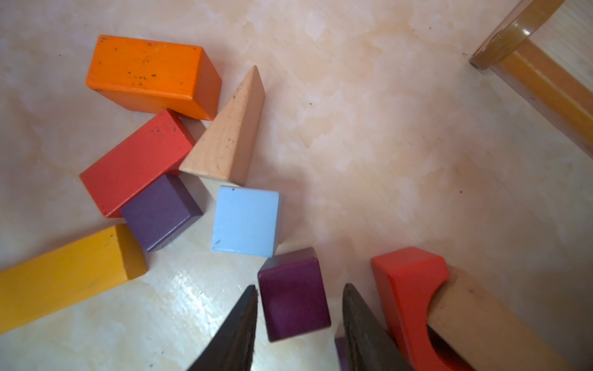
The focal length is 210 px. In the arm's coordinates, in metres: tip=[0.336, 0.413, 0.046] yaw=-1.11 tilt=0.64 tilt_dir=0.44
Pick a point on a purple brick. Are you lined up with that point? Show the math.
Purple brick: at (293, 296)
Spot straight below the gripper: (299, 296)
Gap right in the picture ~ -0.002 m
Gap up in the picture ~ 0.000 m
Picture right, in the arm's axes = (cos(yaw), sin(yaw)) = (cos(-1.11), sin(-1.11)) = (0.445, -0.896)
Picture up, in the arm's axes = (-sin(yaw), cos(yaw)) = (0.896, 0.445)
Move = gap right * picture right + gap up * picture up = -0.002 * (0.445, -0.896) + 0.000 * (0.896, 0.445) = (-0.001, 0.002) m
Goal = tip + move = (0.336, 0.413) + (-0.001, 0.002) = (0.335, 0.415) m
Distance to move = sqrt((-0.001)**2 + 0.002**2) = 0.002 m
Lined up (within 0.02 m)? 0.002 < 0.02, so yes
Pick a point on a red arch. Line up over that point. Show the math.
Red arch: at (407, 289)
Spot straight below the gripper: (299, 296)
Gap right in the picture ~ 0.051 m
Gap up in the picture ~ 0.002 m
Picture right, in the arm's axes = (cos(yaw), sin(yaw)) = (cos(-1.11), sin(-1.11)) = (0.445, -0.896)
Picture up, in the arm's axes = (-sin(yaw), cos(yaw)) = (0.896, 0.445)
Move = gap right * picture right + gap up * picture up = 0.051 * (0.445, -0.896) + 0.002 * (0.896, 0.445) = (0.024, -0.045) m
Goal = tip + move = (0.336, 0.413) + (0.024, -0.045) = (0.360, 0.368) m
Distance to move = sqrt(0.024**2 + (-0.045)**2) = 0.051 m
Already lined up (within 0.02 m)? 0.051 >= 0.02, so no
